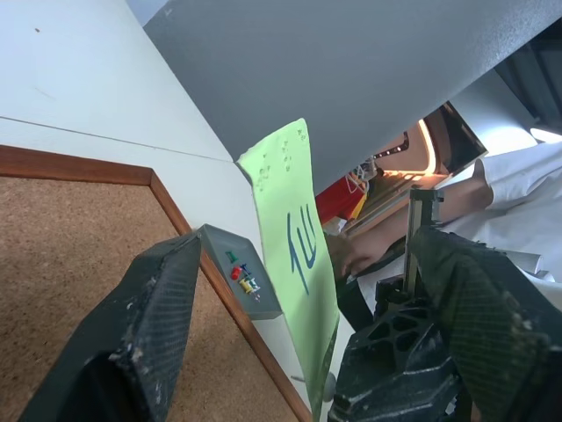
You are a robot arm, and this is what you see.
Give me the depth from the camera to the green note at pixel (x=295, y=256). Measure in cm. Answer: The green note at pixel (x=295, y=256) sits about 10.9 centimeters away.
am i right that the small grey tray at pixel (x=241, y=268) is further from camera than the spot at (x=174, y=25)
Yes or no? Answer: no
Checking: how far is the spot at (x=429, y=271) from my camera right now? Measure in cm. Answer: 9.4 centimeters or so.
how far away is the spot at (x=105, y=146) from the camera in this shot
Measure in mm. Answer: Its depth is about 278 millimeters.
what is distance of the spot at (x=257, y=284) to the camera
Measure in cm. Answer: 34.8 centimeters or so.
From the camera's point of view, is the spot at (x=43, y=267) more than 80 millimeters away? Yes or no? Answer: yes
